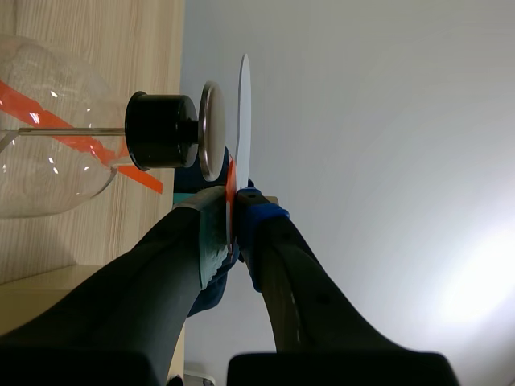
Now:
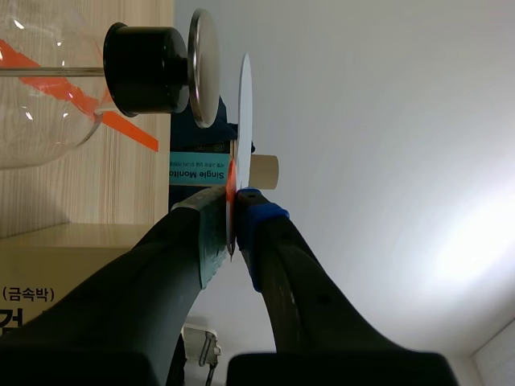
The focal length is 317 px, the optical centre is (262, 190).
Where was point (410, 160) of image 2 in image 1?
[408, 199]
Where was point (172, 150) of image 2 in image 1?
[175, 192]
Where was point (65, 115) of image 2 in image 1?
[86, 169]
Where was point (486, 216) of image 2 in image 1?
[488, 254]
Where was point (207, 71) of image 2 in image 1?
[214, 132]
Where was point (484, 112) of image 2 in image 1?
[476, 152]
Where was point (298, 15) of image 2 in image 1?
[295, 65]
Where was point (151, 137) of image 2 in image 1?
[156, 181]
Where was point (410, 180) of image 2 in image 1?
[409, 219]
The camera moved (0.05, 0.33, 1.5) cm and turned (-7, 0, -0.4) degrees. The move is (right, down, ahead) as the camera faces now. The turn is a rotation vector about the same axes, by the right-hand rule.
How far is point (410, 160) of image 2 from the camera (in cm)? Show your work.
In image 1: (408, 199)
Lens distortion: small
Corrected for the turn = (408, 199) rotated by (7, 0, 0.4) degrees = (409, 161)
Shift in x = 409 - 410 = -1 px, too small to triangulate
Estimated depth ≈ 119.6 cm
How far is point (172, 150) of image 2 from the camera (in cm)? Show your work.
In image 1: (175, 192)
Lens distortion: small
Corrected for the turn = (175, 192) rotated by (7, 0, 0.4) degrees = (175, 152)
Shift in x = 175 - 172 = 3 px, too small to triangulate
Estimated depth ≈ 64.2 cm
